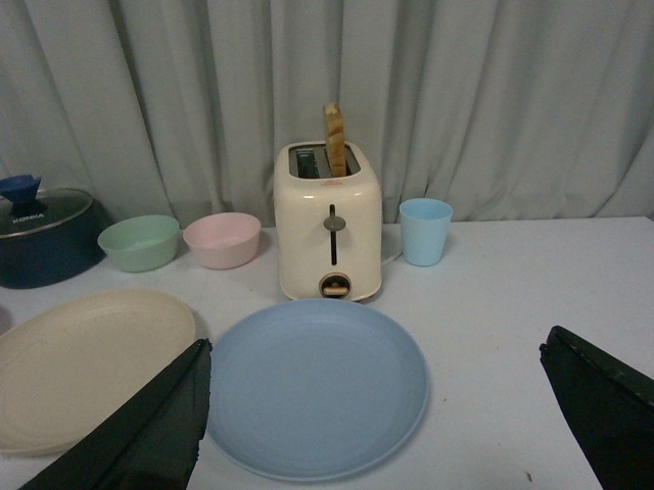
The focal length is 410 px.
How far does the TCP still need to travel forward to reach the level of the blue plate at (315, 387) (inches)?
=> 8
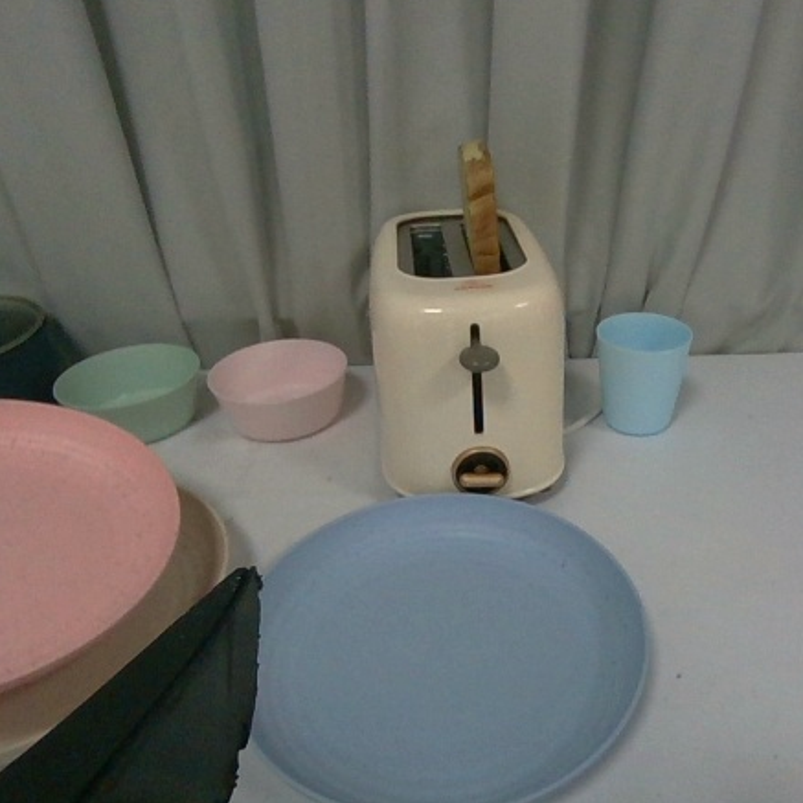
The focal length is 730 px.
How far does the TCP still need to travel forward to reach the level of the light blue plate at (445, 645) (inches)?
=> 9
